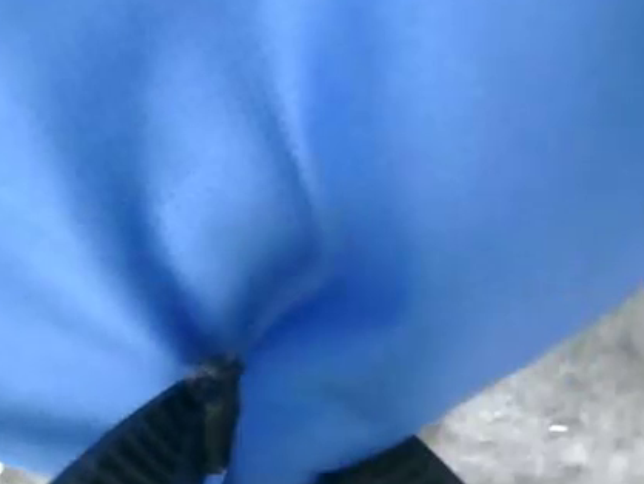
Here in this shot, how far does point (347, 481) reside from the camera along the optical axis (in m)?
0.103

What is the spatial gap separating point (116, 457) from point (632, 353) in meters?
0.082

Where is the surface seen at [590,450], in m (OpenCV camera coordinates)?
(0.048, 0.037, 0.123)

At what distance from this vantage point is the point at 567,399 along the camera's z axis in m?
0.117

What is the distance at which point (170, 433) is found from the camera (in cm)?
10.7

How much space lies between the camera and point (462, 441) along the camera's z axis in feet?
0.394

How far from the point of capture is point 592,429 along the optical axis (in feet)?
0.395

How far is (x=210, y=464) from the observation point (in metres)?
0.113

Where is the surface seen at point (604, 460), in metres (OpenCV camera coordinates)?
(0.051, 0.039, 0.124)

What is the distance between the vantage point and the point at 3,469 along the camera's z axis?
0.416ft

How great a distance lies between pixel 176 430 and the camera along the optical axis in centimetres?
10.8

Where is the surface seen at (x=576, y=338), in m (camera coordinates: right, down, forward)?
(0.041, 0.015, 0.111)

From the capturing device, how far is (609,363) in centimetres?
11.4
